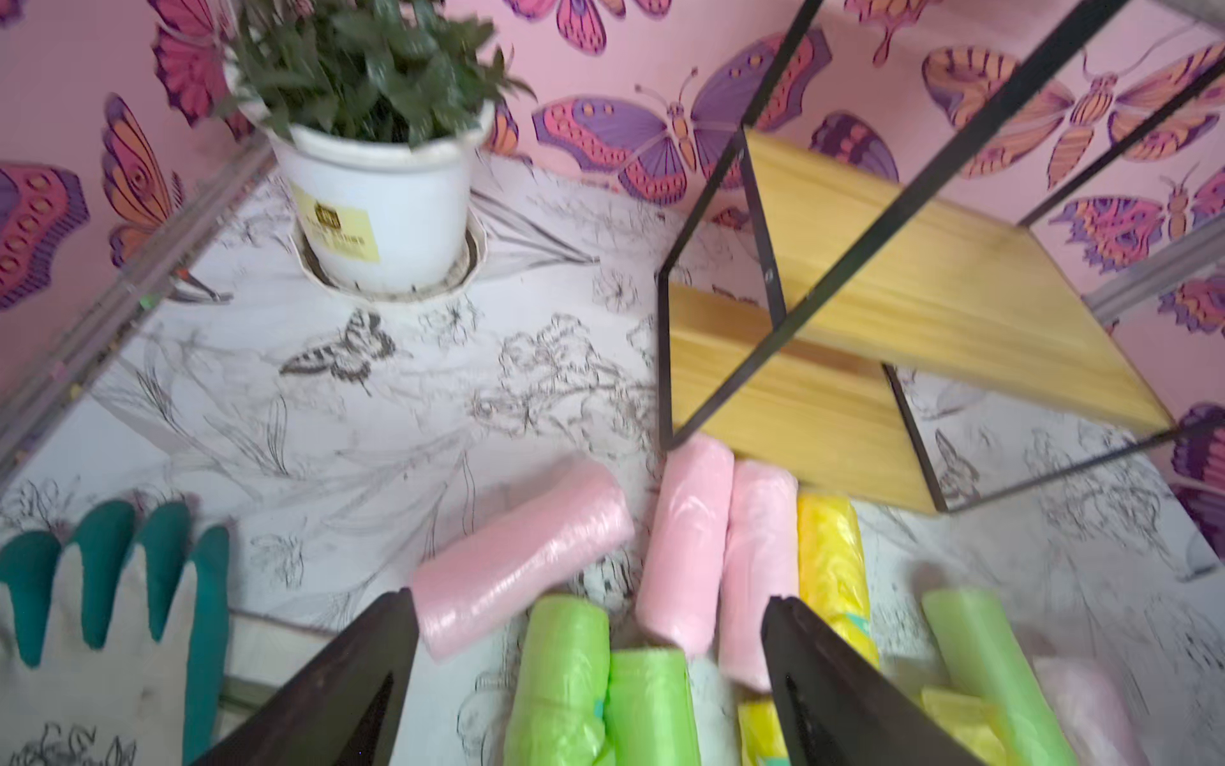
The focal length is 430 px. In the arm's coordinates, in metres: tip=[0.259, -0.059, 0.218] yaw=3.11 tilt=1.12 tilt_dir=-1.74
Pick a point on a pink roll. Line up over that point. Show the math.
Pink roll: at (482, 581)
Where the gripper would land: (496, 676)
Error right in the image ≈ -0.017 m
Error up in the image ≈ 0.040 m
Image right, in the arm's axes = (cos(yaw), sin(yaw)) = (cos(3.11), sin(3.11)) = (-1.000, 0.032)
Image up, in the arm's axes = (-sin(yaw), cos(yaw)) = (-0.032, -1.000)
Move = error right × image right + error up × image up = -0.017 × (-1.000, 0.032) + 0.040 × (-0.032, -1.000) = (0.016, -0.041) m
New position = tip + move = (0.259, -0.059) + (0.016, -0.041) = (0.275, -0.100) m
Distance to move = √(0.016² + (-0.041)²) = 0.044 m
Lined up before the move (within 0.02 m)? 0.044 ≥ 0.02, so no
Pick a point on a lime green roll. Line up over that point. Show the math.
Lime green roll: at (648, 708)
Where the gripper would land: (496, 676)
Error right in the image ≈ 0.077 m
Error up in the image ≈ -0.015 m
Image right, in the arm's axes = (cos(yaw), sin(yaw)) = (cos(3.11), sin(3.11)) = (-1.000, 0.032)
Image up, in the arm's axes = (-sin(yaw), cos(yaw)) = (-0.032, -1.000)
Move = error right × image right + error up × image up = 0.077 × (-1.000, 0.032) + (-0.015) × (-0.032, -1.000) = (-0.077, 0.017) m
New position = tip + move = (0.259, -0.059) + (-0.077, 0.017) = (0.182, -0.042) m
Distance to move = √((-0.077)² + 0.017²) = 0.079 m
Lined up before the move (within 0.02 m)? 0.079 ≥ 0.02, so no
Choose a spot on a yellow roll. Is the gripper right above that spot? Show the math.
Yellow roll: at (831, 544)
Where the gripper would land: (496, 676)
Error right in the image ≈ 0.229 m
Error up in the image ≈ 0.076 m
Image right, in the arm's axes = (cos(yaw), sin(yaw)) = (cos(3.11), sin(3.11)) = (-1.000, 0.032)
Image up, in the arm's axes = (-sin(yaw), cos(yaw)) = (-0.032, -1.000)
Move = error right × image right + error up × image up = 0.229 × (-1.000, 0.032) + 0.076 × (-0.032, -1.000) = (-0.231, -0.069) m
New position = tip + move = (0.259, -0.059) + (-0.231, -0.069) = (0.028, -0.128) m
Distance to move = √((-0.231)² + (-0.069)²) = 0.241 m
Lined up (within 0.02 m)? 0.241 ≥ 0.02, so no
